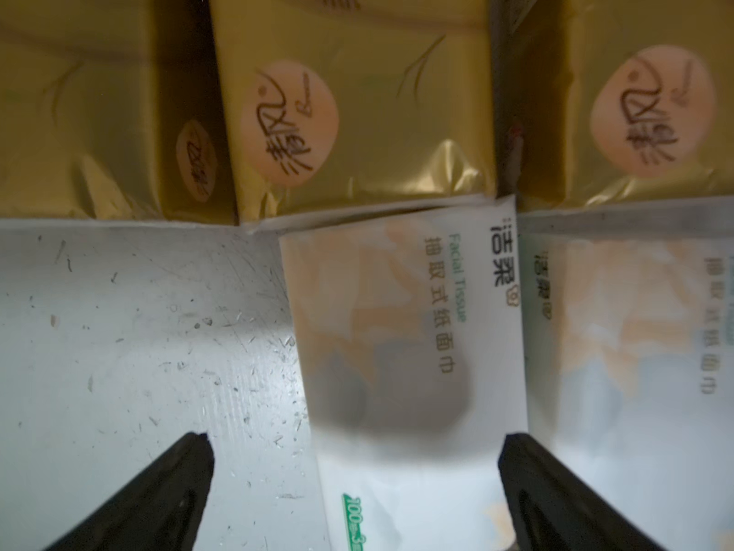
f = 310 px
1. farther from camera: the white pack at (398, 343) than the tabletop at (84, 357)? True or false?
False.
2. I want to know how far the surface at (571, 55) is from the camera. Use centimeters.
It's about 9.1 centimetres away.
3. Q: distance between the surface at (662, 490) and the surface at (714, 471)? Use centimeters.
Roughly 2.0 centimetres.
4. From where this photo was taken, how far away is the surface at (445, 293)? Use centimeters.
11.4 centimetres from the camera.
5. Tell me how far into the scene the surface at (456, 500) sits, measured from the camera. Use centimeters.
12.3 centimetres or so.
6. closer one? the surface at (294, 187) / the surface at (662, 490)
Going with the surface at (294, 187).
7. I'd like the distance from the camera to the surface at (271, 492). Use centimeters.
I'd say 18.2 centimetres.
